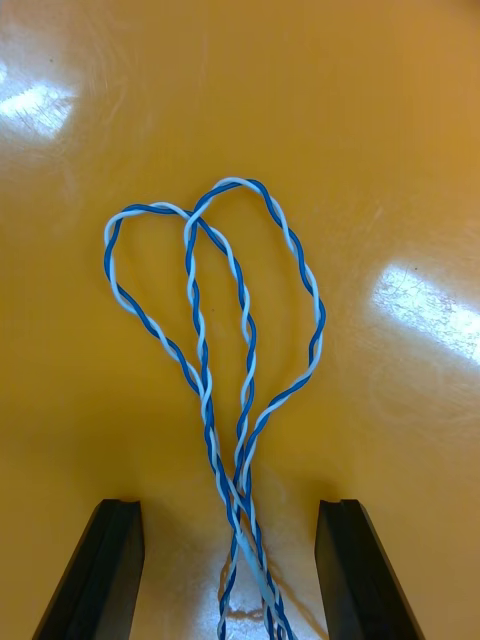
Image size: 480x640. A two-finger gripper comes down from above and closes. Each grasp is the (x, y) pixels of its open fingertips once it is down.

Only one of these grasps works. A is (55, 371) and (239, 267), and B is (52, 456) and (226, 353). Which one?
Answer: A

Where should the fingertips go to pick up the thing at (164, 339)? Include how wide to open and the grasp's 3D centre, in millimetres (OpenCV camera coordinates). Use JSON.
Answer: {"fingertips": [[75, 316], [185, 262]], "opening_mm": 28, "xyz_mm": [-23, -7, 91]}

